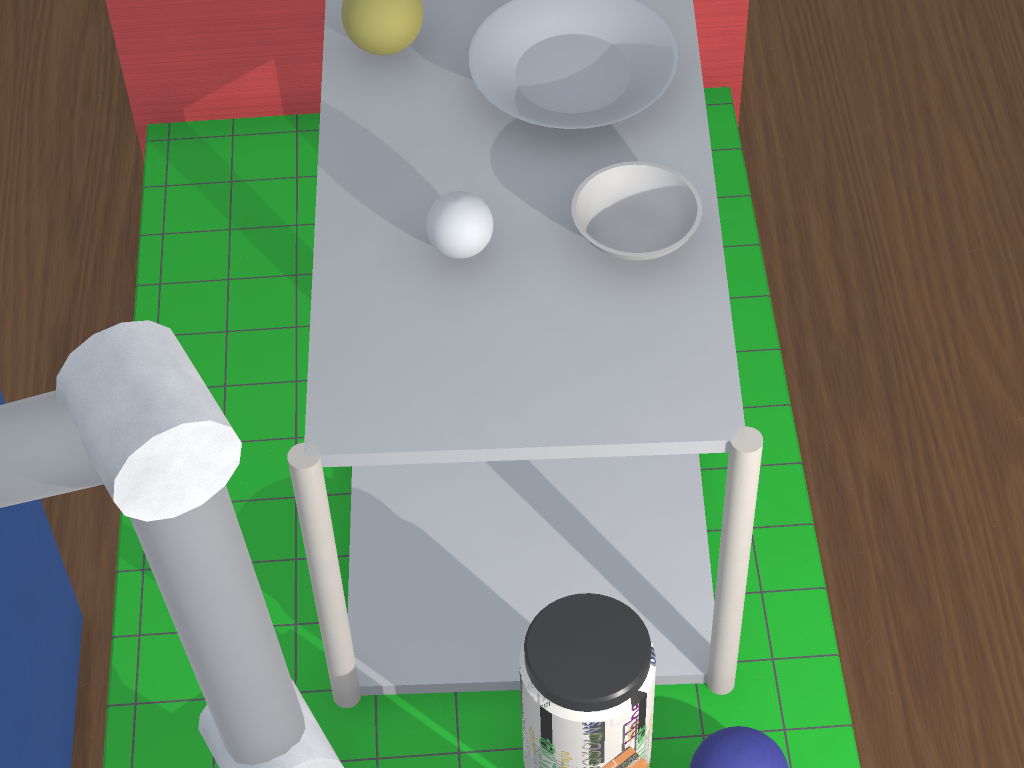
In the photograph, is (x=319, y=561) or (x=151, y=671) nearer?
(x=319, y=561)

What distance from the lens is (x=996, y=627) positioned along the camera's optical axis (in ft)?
7.852

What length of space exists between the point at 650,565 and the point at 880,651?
986 millimetres

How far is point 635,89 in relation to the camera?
4.504 feet

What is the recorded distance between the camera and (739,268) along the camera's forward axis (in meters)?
1.660

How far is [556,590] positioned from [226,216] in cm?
47.5

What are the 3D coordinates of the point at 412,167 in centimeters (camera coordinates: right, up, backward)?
(-6.6, 14.4, -134.4)

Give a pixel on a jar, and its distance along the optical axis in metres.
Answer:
(586, 683), 1.251 metres

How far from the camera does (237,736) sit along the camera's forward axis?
1.205 metres

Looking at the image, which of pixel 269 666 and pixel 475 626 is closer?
pixel 269 666

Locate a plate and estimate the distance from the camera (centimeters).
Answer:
(573, 60), 139.9 centimeters

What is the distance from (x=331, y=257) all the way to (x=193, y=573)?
0.999 feet

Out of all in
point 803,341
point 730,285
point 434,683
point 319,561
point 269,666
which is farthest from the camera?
point 803,341

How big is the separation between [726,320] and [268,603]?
0.428 meters

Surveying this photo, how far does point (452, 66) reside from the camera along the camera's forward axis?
1404 millimetres

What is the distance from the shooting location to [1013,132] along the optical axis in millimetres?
2906

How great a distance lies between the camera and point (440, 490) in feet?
4.966

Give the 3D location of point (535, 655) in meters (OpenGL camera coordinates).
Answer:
(0.015, -0.170, -1.265)

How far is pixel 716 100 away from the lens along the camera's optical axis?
1784 millimetres
